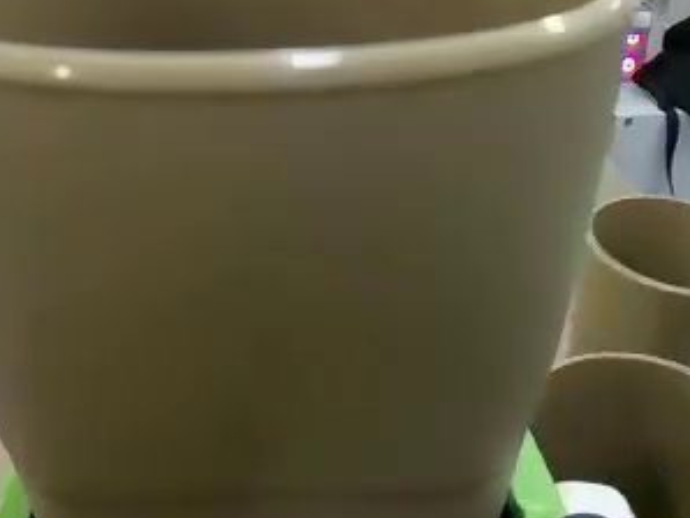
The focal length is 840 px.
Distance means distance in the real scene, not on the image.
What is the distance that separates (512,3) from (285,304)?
56 mm

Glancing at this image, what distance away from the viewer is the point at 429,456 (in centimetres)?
7.9

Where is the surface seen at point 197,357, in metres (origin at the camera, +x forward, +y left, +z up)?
(0.065, 0.011, -0.008)

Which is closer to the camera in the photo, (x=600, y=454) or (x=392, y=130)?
(x=392, y=130)

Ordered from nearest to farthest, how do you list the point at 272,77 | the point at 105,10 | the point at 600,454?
the point at 272,77 < the point at 105,10 < the point at 600,454

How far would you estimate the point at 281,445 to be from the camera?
7.2 centimetres

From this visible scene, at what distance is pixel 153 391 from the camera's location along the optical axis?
6.8cm

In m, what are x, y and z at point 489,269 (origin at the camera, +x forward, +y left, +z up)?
(0.067, -0.012, -0.001)

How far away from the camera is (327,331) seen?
0.065m

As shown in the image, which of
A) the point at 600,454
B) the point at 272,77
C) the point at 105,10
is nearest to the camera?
the point at 272,77

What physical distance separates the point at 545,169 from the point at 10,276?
4.3cm

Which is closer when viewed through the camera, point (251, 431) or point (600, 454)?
point (251, 431)

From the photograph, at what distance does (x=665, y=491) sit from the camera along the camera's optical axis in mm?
301

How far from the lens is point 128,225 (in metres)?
0.058

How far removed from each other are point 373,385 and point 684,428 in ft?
0.827

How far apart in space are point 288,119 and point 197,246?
0.46 inches

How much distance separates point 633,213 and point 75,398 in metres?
0.363

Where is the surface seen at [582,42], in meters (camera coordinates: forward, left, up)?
(0.060, -0.018, 0.016)

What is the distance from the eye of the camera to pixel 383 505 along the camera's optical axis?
8.1 centimetres

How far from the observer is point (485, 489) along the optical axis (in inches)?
3.55

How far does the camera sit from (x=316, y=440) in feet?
0.238
